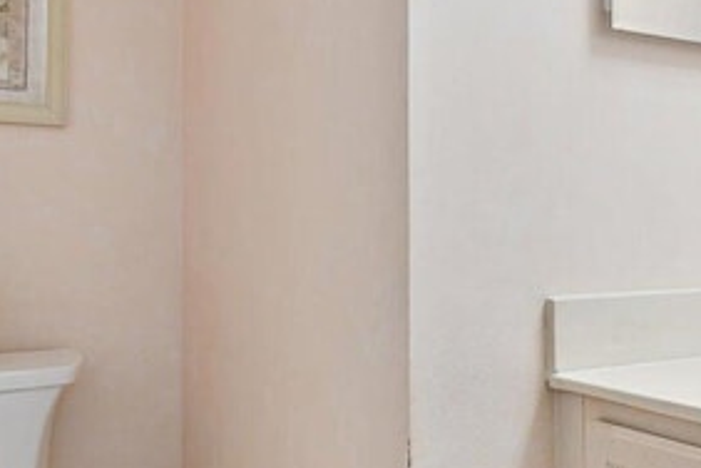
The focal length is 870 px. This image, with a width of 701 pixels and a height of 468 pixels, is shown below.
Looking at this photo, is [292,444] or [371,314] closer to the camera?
[371,314]

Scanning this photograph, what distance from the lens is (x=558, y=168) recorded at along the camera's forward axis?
1.17 m

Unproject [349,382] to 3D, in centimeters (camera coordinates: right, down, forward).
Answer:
(0, 21, 119)

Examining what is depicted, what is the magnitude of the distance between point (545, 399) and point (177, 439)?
3.58 ft

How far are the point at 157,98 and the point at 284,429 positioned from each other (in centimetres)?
92

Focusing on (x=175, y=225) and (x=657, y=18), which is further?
(x=175, y=225)

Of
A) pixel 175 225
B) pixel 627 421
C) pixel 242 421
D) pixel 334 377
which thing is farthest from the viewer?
pixel 175 225

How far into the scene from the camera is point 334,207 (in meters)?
1.26

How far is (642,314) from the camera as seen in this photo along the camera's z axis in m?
1.20

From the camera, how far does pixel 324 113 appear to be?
129cm

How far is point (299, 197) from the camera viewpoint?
138 centimetres

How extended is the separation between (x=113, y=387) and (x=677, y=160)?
1.28 metres

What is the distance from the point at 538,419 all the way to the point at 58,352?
110 cm

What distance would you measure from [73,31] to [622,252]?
129 cm

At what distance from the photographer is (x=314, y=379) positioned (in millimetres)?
1307

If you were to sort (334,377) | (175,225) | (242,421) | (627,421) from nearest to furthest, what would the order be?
(627,421) → (334,377) → (242,421) → (175,225)

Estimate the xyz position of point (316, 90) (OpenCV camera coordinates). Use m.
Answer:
(-0.04, -0.20, 1.32)

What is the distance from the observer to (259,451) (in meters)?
1.51

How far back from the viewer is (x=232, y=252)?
66.3 inches

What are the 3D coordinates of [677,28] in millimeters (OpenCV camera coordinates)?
(484, -302, 1271)

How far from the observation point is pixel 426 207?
1.07m

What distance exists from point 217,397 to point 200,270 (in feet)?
0.93

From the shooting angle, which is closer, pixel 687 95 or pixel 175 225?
pixel 687 95
